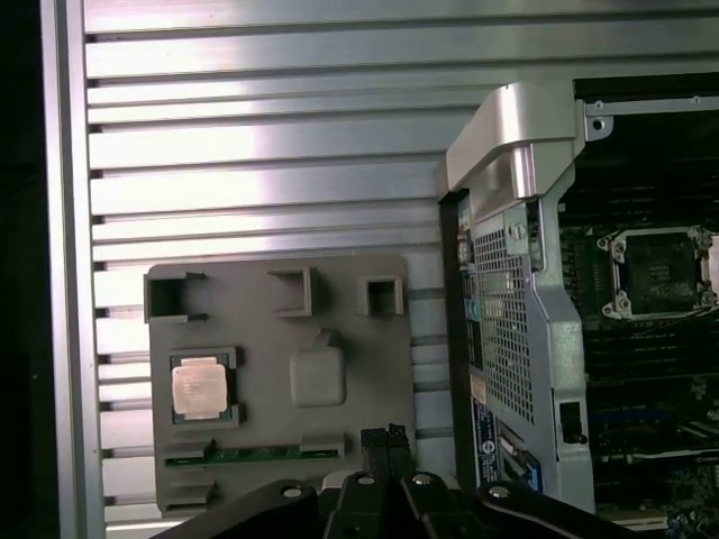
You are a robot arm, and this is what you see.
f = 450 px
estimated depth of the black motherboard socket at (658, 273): 14.4 inches
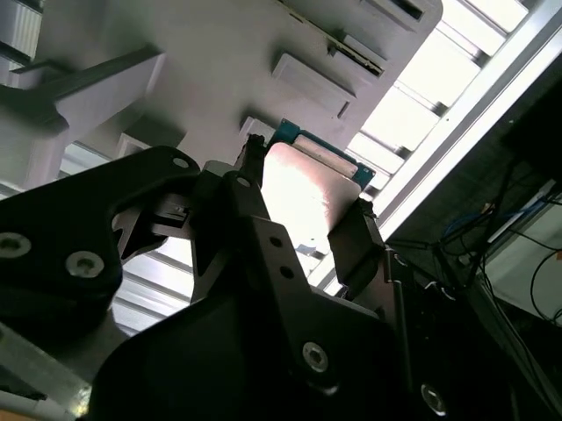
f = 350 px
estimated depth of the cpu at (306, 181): 5.5 inches
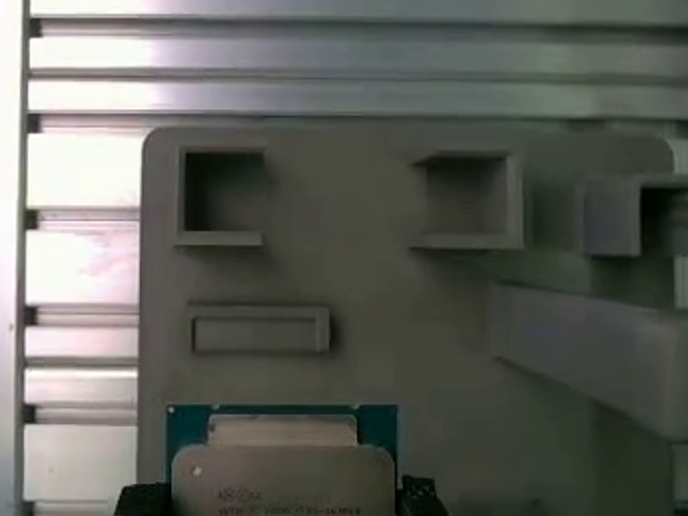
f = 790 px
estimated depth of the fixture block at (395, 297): 12.9 inches
